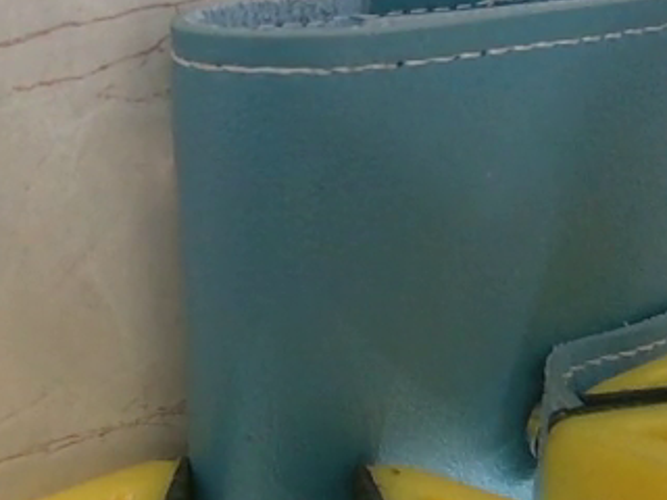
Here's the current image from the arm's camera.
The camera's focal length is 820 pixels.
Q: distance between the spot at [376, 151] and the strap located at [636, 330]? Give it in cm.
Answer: Around 4.9cm, point to point.
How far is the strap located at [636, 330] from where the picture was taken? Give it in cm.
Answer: I'd estimate 10.4cm.
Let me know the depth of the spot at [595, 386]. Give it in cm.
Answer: 10.2cm from the camera.
